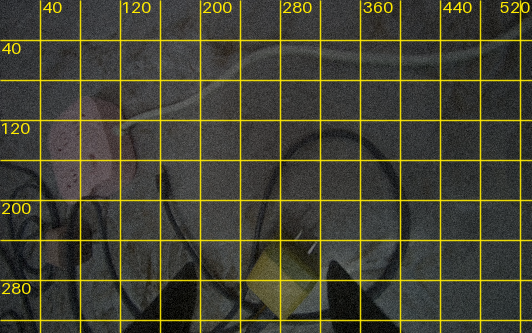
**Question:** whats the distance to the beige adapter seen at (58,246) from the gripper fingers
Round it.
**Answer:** 11 in

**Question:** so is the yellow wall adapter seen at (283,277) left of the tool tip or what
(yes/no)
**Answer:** no

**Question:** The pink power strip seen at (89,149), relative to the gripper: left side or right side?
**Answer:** left

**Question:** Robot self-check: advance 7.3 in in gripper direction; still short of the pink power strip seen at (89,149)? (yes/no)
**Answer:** no

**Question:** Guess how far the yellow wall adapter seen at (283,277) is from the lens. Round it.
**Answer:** 5 in

